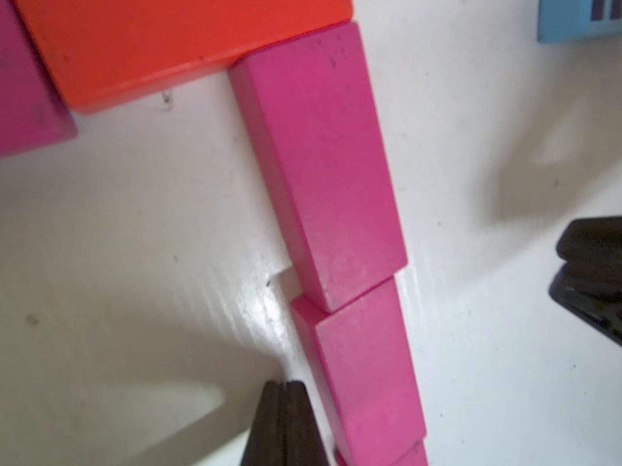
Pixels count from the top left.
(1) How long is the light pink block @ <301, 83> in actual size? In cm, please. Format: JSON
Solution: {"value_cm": 5.9}
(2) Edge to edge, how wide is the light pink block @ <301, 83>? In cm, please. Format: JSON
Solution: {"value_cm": 3.0}
